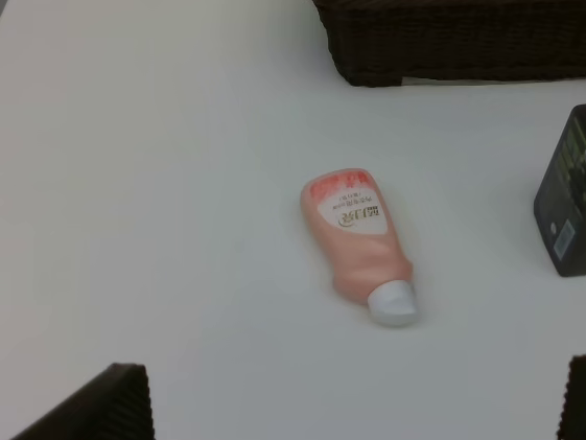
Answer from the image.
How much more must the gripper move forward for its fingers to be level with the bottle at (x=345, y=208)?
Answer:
About 28.5 centimeters.
